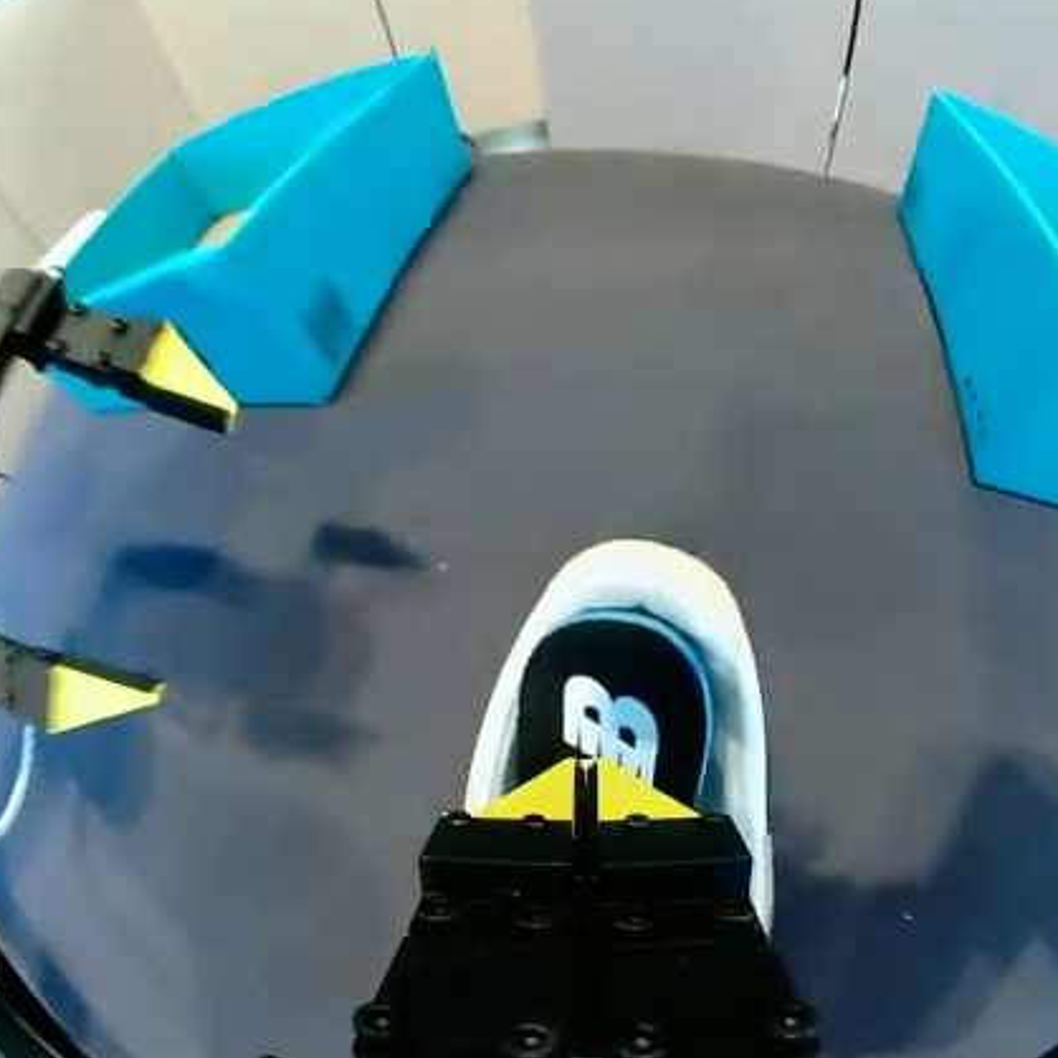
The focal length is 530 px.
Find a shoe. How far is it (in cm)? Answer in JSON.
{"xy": [628, 666], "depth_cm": 14.0}
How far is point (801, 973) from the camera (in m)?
0.184
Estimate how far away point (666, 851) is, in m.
0.077
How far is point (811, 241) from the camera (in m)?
0.332
